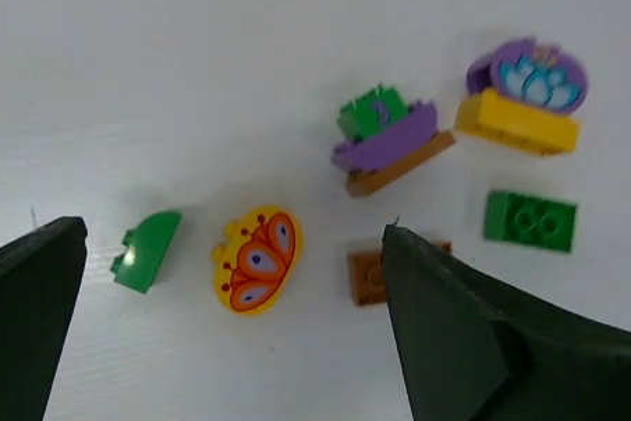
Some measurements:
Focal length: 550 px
The photo places the brown lego at (361, 183) at a depth of 315 mm.
Measured across, the green brick at (532, 220) comes to 30 mm.
The longest visible dimension of the green brick at (532, 220) is 52 mm.
The direct distance between the green brick at (532, 220) and the yellow lego at (489, 116) works out to 70 mm.
